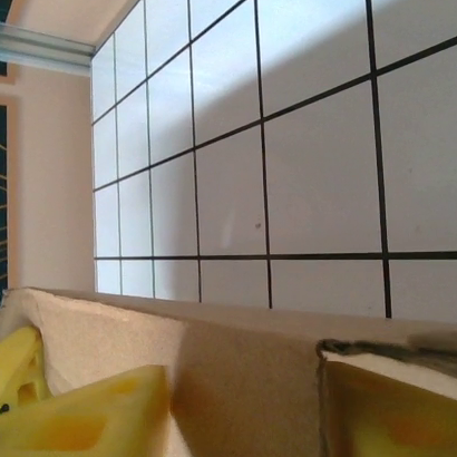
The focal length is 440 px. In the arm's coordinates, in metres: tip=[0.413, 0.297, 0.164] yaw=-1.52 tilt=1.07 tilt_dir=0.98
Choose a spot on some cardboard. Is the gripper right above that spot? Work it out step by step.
Cardboard: at (242, 365)
Where the gripper would land: (243, 386)
Gap right in the image ≈ 0.009 m
Gap up in the image ≈ 0.008 m
Image right, in the arm's axes = (cos(yaw), sin(yaw)) = (cos(-1.52), sin(-1.52)) = (0.051, -0.999)
Image up, in the arm's axes = (-sin(yaw), cos(yaw)) = (0.999, 0.051)
Move = gap right × image right + gap up × image up = 0.009 × (0.051, -0.999) + 0.008 × (0.999, 0.051) = (0.008, -0.009) m
Target = tip + move = (0.413, 0.297) + (0.008, -0.009) = (0.421, 0.288) m
Length of the move = √(0.008² + (-0.009)²) = 0.012 m
Lined up (within 0.02 m)? 0.012 < 0.02, so yes
